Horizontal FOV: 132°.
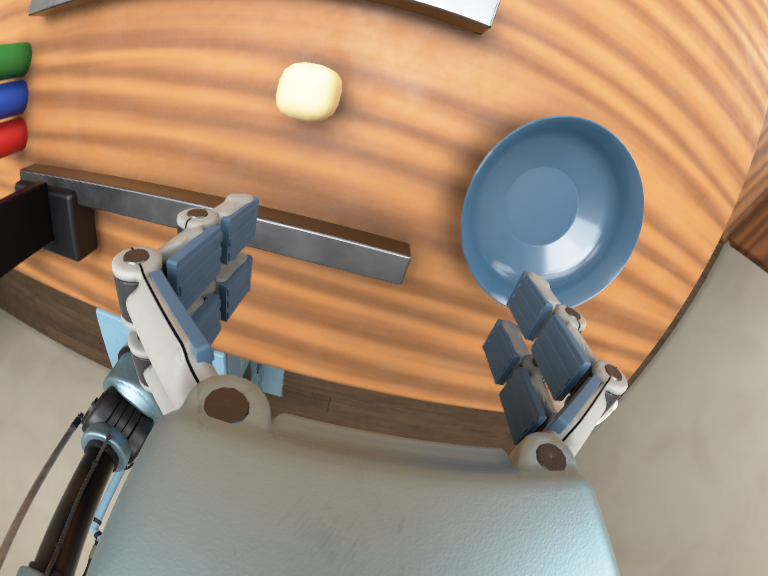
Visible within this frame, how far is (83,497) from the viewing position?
0.994 feet

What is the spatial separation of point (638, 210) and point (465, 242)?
192 mm

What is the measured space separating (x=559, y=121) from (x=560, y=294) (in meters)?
0.18

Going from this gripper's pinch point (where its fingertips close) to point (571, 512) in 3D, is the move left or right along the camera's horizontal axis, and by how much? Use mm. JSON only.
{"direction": "right", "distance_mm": 33}

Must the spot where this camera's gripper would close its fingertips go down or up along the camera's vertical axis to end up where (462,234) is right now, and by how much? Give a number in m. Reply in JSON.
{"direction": "up", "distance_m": 0.043}

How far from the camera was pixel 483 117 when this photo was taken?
279 mm

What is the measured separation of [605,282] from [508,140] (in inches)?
7.40

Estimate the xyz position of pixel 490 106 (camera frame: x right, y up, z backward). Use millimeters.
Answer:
(101, 172, -273)

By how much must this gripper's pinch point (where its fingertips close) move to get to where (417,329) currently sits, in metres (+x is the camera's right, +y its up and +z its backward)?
(0.042, -0.055, -0.261)

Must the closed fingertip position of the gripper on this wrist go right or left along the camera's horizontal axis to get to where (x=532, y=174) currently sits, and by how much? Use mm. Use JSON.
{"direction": "right", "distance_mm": 150}

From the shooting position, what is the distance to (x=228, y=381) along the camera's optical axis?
52 millimetres

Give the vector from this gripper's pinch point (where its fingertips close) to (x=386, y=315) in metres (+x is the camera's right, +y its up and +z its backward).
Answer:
(0.003, -0.037, -0.251)

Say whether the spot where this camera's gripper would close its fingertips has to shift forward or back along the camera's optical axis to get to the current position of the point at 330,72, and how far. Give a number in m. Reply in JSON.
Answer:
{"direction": "forward", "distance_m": 0.073}

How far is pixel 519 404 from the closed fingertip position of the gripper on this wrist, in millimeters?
80

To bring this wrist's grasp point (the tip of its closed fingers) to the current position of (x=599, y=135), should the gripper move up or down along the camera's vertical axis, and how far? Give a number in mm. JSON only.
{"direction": "up", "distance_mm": 135}

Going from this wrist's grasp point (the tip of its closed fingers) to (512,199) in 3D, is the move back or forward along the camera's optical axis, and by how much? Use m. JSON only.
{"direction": "forward", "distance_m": 0.165}

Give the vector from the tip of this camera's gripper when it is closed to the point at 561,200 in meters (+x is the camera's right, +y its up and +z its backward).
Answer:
(0.189, 0.089, -0.162)

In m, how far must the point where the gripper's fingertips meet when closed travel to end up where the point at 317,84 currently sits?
0.17

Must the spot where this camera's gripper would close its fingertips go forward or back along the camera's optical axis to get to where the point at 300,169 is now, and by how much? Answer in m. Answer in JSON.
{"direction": "forward", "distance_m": 0.162}

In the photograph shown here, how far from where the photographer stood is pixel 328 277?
374 mm
